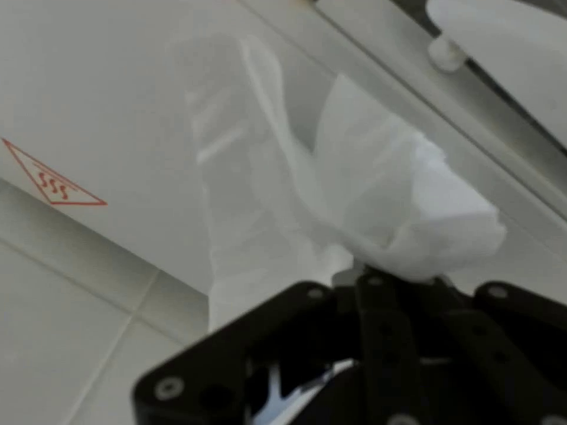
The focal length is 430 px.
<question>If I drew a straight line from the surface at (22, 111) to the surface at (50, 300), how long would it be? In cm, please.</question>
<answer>12.6 centimeters.</answer>
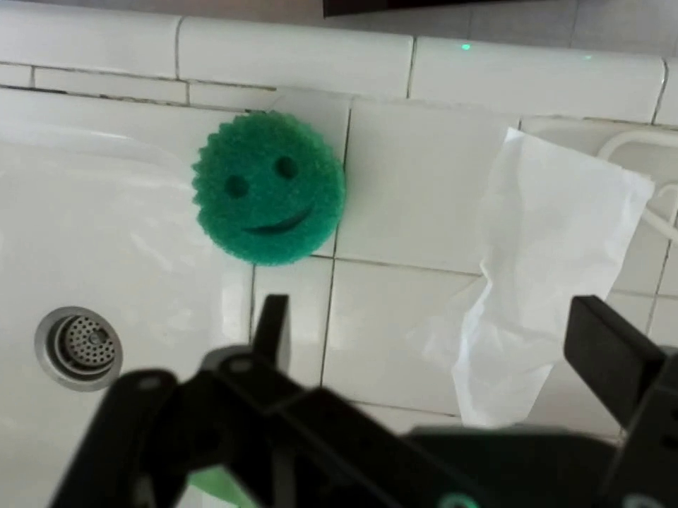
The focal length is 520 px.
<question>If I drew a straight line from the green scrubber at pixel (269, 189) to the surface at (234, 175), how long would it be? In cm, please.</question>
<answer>2.3 centimeters.</answer>
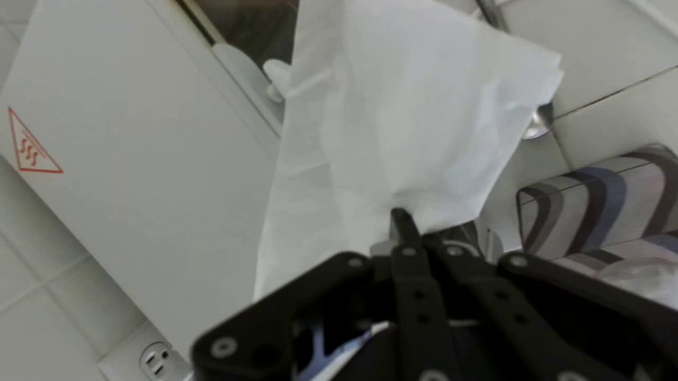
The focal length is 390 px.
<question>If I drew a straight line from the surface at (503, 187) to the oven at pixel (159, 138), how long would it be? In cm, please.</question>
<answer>30.3 centimeters.</answer>
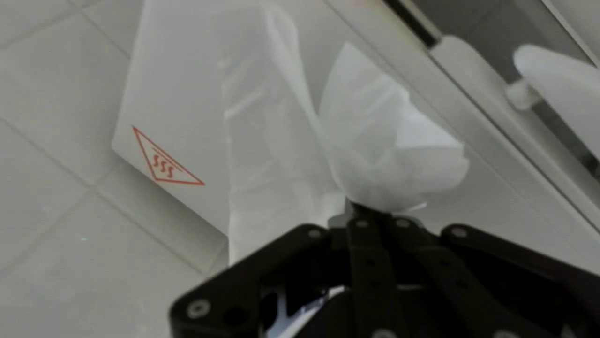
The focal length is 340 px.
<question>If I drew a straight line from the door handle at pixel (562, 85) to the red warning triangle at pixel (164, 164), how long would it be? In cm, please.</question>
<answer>22.0 centimeters.</answer>
